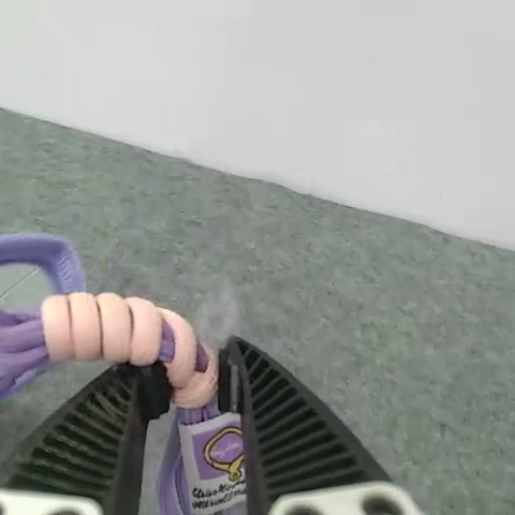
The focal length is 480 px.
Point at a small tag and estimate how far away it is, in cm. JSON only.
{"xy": [215, 450], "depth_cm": 12.6}
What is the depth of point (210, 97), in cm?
46.4
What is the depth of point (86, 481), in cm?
8.1
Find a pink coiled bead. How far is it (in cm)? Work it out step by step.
Position in the image: (117, 327)
Opposite edges: (41, 308), (217, 373)
Size in pixels = sqrt((217 - 41)^2 + (373 - 308)^2) = 188 px
Real size ≈ 4.4 cm
Distance from the camera = focal length * real size / size in pixels = 480 * 4.4 / 188 = 11.2 cm
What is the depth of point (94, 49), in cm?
44.0
